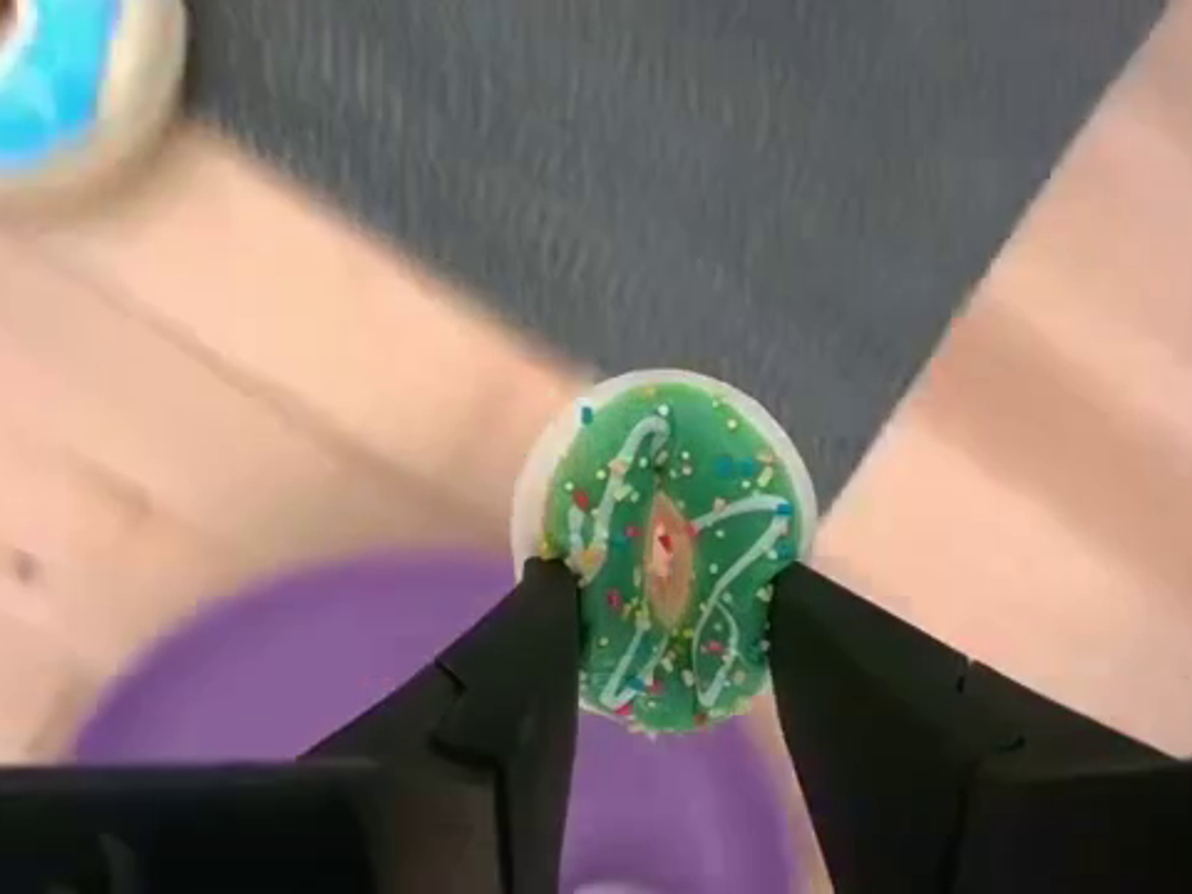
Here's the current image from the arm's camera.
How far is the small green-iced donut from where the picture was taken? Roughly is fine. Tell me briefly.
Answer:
It's roughly 4 inches from the lens.
